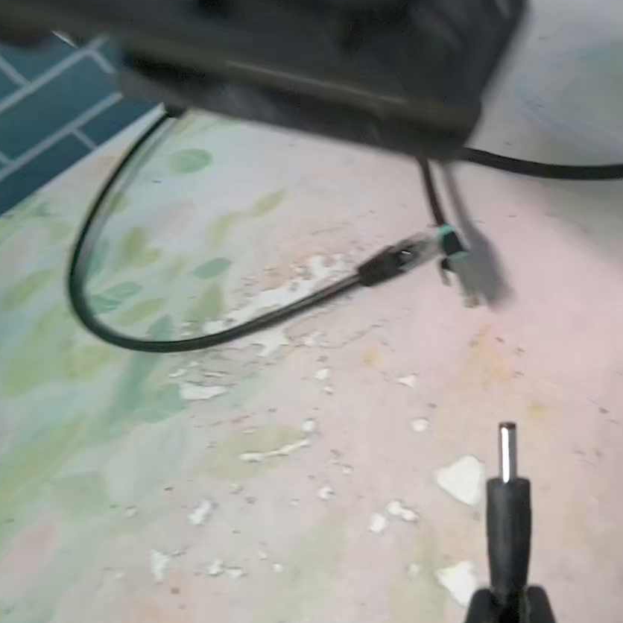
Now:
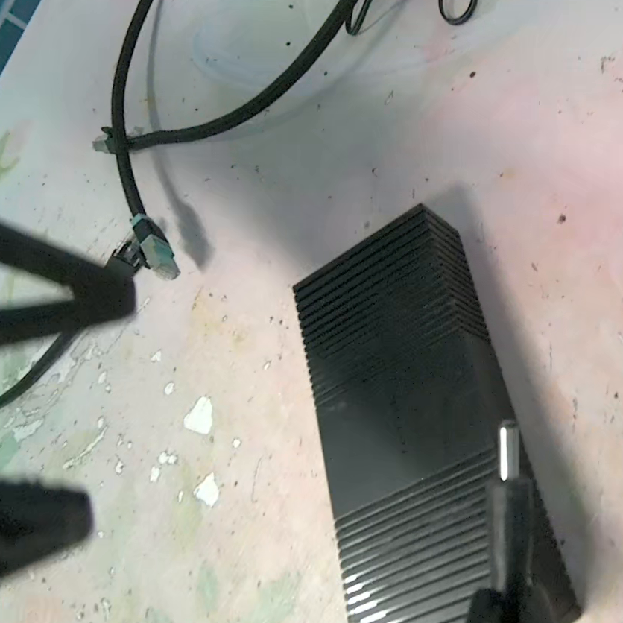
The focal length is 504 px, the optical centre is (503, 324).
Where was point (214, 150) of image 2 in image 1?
[527, 190]
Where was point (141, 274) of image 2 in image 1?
[403, 281]
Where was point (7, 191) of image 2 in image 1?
[244, 138]
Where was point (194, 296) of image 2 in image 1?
[475, 333]
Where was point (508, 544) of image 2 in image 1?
moved
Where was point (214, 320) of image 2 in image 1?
[500, 371]
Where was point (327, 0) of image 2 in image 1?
out of view
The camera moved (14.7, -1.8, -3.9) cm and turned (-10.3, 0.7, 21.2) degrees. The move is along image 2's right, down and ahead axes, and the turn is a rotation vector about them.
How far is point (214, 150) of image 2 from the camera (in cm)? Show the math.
Same point in image 1: (527, 190)
Lens distortion: small, but non-square pixels can throw off triangulation
Depth ≈ 30.0 cm
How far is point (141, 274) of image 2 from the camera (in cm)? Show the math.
Same point in image 1: (403, 281)
Lens distortion: small
Corrected for the turn = (403, 281) rotated by (10.3, -0.7, -21.2) degrees = (368, 231)
Parallax in x = 368 − 141 = 227 px
Pixels from centre = 368 − 503 = -135 px
Depth = (focal length × move right − pixels from centre × move ahead) / parallax = (504 × 14.7 − (-135) × (-3.9)) / 227 = (7408.8 − 526.5) / 227 = 6882.3 / 227 = 30.3 cm
